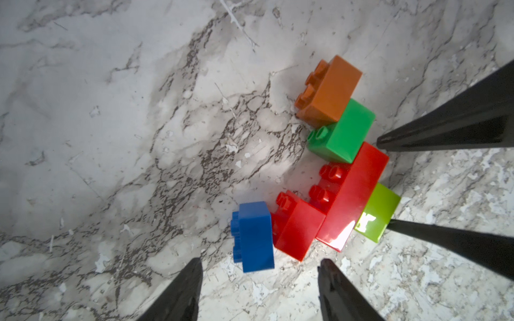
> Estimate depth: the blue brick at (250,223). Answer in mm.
~103 mm.
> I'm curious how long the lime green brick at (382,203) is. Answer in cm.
~3.4 cm.
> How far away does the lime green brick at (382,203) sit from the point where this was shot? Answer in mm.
~120 mm.
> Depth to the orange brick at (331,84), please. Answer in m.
~0.106 m.
